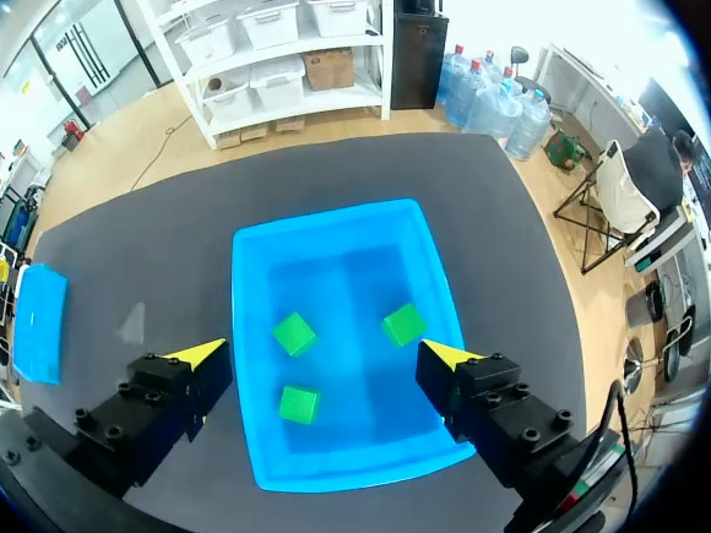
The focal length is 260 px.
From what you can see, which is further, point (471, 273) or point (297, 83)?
point (297, 83)

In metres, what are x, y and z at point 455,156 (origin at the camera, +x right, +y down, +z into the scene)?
(0.151, -0.161, 0.341)

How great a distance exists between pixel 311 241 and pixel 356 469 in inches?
8.15

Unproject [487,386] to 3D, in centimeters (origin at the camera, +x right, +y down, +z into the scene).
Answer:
(4.2, 3.8, 6.8)

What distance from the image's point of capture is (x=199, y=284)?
0.272m

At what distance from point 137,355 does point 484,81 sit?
165.7cm

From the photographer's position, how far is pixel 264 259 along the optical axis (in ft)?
0.832

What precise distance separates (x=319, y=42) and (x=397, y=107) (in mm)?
675

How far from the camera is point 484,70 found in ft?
3.373

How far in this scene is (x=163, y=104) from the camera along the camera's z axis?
1.738 metres

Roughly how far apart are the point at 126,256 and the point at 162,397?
0.383m

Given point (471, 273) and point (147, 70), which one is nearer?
point (471, 273)

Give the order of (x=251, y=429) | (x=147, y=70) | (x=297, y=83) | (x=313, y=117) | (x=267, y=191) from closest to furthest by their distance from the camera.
(x=251, y=429) → (x=267, y=191) → (x=297, y=83) → (x=313, y=117) → (x=147, y=70)

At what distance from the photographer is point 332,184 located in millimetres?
321

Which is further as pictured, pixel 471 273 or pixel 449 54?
pixel 449 54

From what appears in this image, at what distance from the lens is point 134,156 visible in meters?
1.450

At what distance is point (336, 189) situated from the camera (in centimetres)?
31.8

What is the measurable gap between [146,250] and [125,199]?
168 millimetres

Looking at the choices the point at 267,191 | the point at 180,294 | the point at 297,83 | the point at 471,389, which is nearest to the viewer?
the point at 471,389

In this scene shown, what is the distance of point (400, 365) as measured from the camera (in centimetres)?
23.5

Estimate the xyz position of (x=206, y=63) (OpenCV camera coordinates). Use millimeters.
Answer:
(-743, -1048, 853)

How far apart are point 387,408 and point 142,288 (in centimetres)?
34.3

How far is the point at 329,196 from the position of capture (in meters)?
0.313
